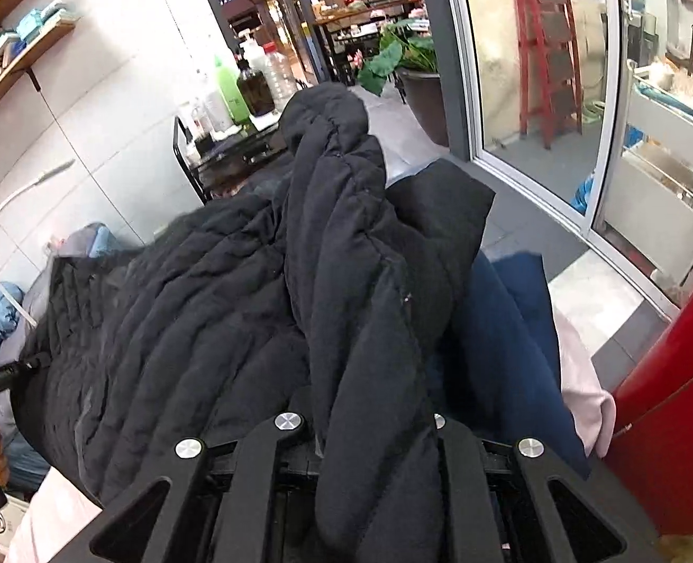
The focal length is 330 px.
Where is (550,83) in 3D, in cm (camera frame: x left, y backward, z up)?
(-122.0, -139.3, 118.1)

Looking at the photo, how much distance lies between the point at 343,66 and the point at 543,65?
2725 mm

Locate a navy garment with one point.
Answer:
(507, 344)

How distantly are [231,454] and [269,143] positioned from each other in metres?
0.755

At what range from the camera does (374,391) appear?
0.235 ft

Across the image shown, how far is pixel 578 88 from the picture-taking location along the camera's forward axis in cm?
147.2

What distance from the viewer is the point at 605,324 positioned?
0.848m

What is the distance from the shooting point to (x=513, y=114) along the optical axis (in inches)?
62.54

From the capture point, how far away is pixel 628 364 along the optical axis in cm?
73.0

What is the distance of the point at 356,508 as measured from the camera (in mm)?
58

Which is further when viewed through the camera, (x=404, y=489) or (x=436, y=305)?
(x=436, y=305)

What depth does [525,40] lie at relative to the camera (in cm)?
122.5

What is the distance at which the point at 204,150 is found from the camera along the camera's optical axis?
0.683m

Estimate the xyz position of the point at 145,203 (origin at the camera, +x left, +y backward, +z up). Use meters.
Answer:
(0.885, -1.202, 0.333)

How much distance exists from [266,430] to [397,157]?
2.206 meters

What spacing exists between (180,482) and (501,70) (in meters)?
1.967

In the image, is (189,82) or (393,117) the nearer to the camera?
(189,82)

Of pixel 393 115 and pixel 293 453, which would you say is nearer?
pixel 293 453
